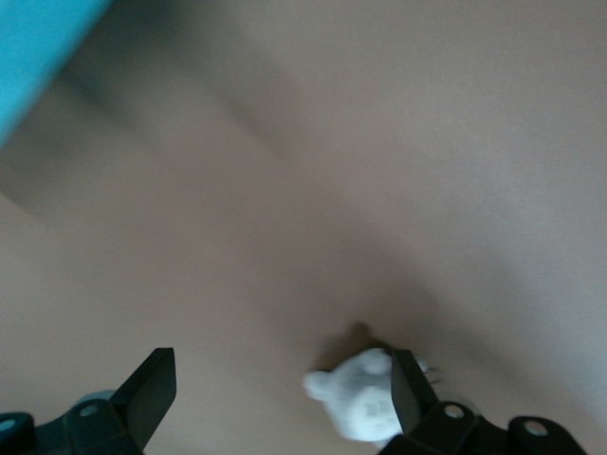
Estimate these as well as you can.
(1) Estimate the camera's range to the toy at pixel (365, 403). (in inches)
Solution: roughly 13.4 inches
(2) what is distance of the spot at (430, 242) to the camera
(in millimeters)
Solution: roughly 328 millimeters
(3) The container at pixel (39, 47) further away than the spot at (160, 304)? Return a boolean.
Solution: false
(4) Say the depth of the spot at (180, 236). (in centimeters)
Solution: roughly 34.2 centimeters
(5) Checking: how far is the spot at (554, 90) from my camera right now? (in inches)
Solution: roughly 10.4 inches
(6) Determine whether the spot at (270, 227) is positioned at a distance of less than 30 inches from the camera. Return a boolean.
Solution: true
